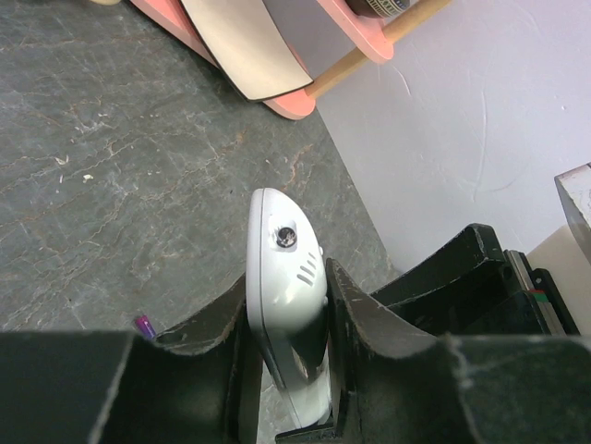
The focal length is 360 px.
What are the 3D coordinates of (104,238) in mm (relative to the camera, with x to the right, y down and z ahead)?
(-181, 14, 331)

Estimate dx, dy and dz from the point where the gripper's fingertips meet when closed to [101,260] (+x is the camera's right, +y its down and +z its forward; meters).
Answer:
(-0.177, 0.014, 0.173)

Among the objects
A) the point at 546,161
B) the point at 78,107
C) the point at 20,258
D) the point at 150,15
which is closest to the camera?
the point at 20,258

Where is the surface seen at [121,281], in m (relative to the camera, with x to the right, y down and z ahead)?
(-0.165, 0.054, 0.329)

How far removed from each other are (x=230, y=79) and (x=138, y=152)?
0.163 m

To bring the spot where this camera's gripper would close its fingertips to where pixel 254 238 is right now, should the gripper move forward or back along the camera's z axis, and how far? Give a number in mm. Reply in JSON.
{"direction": "back", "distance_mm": 56}

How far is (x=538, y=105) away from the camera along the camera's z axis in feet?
1.929

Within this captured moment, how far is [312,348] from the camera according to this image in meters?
0.097

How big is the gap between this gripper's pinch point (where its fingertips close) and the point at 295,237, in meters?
0.056

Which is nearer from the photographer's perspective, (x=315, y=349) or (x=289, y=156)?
(x=315, y=349)

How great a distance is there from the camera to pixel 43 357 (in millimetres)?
33

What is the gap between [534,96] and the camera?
1.928ft

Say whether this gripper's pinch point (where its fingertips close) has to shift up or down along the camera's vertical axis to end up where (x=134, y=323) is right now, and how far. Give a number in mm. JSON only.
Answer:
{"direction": "down", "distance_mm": 71}

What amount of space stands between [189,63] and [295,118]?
20.2cm

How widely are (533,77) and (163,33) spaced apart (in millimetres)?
569

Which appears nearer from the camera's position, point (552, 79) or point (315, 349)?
point (315, 349)

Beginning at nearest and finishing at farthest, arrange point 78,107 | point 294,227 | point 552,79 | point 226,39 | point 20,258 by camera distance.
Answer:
point 294,227
point 20,258
point 78,107
point 226,39
point 552,79

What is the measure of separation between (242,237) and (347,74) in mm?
350

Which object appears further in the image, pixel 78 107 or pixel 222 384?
pixel 78 107

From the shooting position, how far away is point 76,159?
336 mm

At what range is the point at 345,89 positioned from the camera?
73.3cm

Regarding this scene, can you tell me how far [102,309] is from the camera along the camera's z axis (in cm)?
30.9

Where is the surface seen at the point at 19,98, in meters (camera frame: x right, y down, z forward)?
(-0.250, -0.110, 0.318)

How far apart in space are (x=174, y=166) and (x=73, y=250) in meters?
0.152

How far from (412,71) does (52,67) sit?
0.564 metres

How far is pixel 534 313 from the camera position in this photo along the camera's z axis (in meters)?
0.135

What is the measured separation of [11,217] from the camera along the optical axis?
0.928 feet
